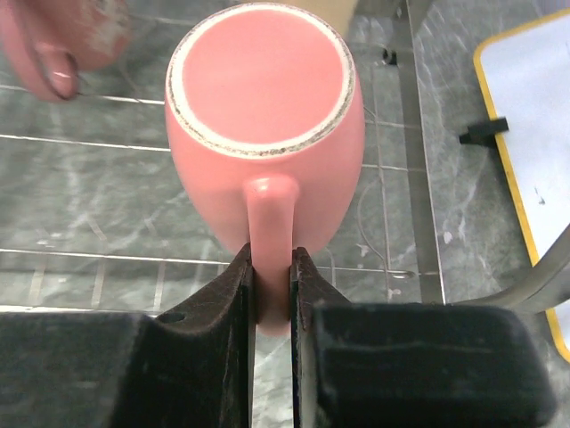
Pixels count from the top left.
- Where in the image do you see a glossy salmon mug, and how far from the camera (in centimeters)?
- column 264, row 80, 10.5 centimetres
